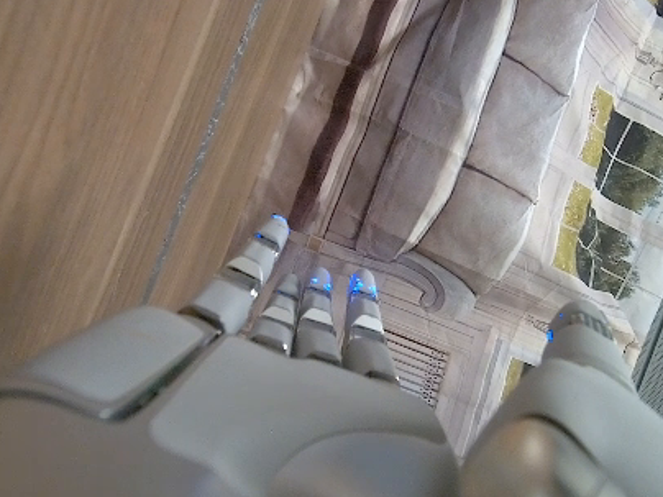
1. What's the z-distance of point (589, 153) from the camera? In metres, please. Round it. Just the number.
0.64
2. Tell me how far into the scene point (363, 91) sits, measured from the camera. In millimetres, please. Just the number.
615
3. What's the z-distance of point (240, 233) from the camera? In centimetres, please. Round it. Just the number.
63
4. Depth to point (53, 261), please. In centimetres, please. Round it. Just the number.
23
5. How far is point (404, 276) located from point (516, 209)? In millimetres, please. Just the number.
213
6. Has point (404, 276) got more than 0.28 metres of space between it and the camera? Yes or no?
Yes
